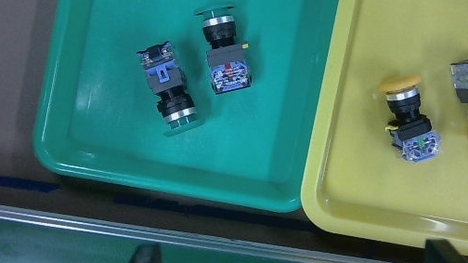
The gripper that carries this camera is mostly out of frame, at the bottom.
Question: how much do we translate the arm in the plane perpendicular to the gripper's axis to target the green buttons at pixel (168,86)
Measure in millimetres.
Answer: 88 millimetres left, 42 millimetres up

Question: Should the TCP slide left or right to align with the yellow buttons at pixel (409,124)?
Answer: Right

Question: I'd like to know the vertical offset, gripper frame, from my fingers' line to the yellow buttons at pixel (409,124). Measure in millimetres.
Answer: 8 millimetres up

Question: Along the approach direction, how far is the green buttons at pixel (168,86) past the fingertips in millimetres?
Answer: 208 millimetres

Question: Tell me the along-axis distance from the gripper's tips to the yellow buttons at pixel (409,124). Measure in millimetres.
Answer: 226 millimetres

